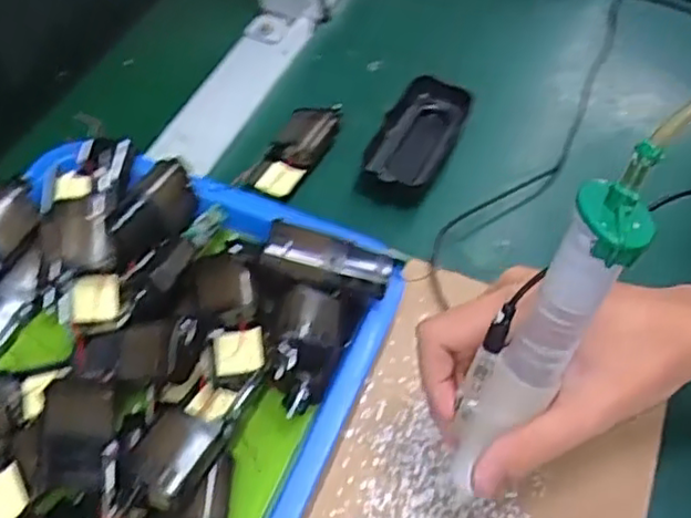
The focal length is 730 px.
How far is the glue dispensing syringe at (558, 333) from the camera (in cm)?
30.8
